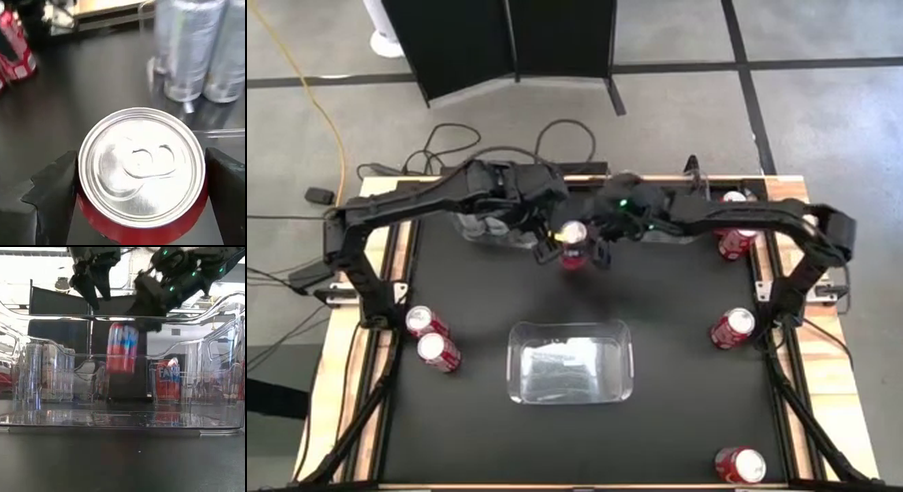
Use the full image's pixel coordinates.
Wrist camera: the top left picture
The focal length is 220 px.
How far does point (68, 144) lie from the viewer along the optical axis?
1.070 feet

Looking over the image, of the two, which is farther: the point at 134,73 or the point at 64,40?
the point at 64,40

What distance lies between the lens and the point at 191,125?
328 mm

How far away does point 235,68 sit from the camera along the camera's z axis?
28.7 centimetres

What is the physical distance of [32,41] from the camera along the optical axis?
18.89 inches

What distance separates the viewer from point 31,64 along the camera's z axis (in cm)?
41.0

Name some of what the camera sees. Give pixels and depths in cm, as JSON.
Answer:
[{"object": "red can", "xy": [141, 171], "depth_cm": 9.4}]

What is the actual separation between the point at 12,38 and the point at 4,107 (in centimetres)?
11.8

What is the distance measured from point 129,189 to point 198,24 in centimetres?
22.0

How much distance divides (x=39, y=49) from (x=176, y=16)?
0.34 metres

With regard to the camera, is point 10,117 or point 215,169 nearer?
point 215,169

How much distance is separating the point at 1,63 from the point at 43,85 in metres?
0.08

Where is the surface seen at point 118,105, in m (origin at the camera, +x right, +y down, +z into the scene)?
(-0.008, -0.027, 0.363)

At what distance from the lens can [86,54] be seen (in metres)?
0.45

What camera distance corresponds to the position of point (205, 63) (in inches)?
11.48

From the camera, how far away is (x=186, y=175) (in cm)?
9.3

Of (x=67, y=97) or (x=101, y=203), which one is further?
(x=67, y=97)

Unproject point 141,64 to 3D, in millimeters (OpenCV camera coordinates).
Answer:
(36, -110, 421)
